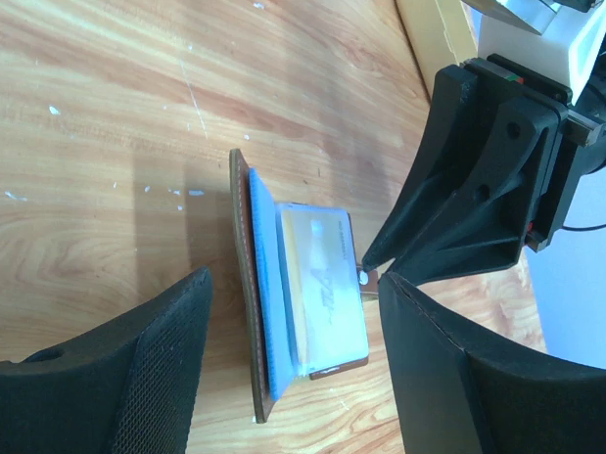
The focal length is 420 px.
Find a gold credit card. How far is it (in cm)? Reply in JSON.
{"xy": [323, 305], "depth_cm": 24.1}
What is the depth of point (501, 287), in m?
0.524
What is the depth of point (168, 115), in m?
0.210
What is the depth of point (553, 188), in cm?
21.1
